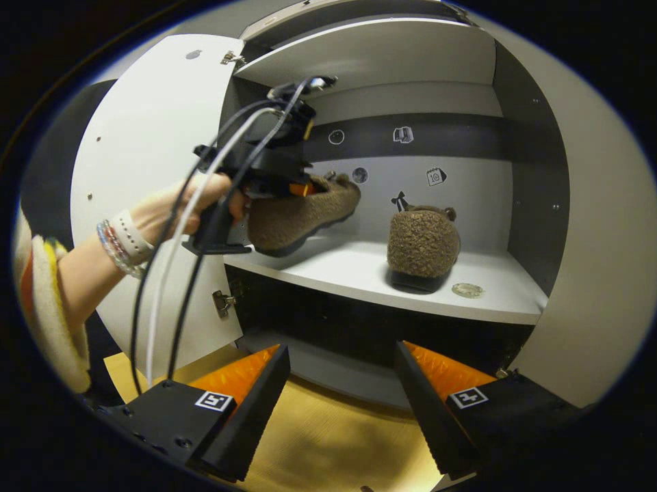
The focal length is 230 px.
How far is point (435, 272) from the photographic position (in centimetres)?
19.0

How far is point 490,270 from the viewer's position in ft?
0.781

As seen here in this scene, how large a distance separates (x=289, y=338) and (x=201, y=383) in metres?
0.337

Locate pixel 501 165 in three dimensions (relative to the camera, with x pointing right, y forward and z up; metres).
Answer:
(0.340, 0.298, 0.188)

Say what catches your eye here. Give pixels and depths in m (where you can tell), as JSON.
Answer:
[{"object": "wooden floor", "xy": [324, 437]}, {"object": "white shelf", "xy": [345, 270], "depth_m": 0.275}, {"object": "small round disc", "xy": [467, 290], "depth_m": 0.193}]

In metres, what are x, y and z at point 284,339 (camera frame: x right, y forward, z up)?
(-0.090, 0.386, -0.210)

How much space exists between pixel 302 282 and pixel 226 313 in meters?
0.209

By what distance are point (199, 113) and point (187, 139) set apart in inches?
2.43

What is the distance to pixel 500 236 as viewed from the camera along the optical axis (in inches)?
13.22

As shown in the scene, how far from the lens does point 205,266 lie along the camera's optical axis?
0.325m

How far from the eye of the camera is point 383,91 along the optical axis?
1.239 feet

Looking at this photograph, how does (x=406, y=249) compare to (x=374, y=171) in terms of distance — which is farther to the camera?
(x=374, y=171)

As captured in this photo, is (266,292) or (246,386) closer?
(246,386)

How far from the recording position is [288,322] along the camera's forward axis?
1.478 ft

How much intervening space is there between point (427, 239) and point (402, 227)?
29mm

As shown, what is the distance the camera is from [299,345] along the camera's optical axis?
0.370 meters

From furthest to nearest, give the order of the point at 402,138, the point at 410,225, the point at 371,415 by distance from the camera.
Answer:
the point at 402,138 > the point at 371,415 > the point at 410,225

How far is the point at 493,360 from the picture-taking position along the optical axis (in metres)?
0.202
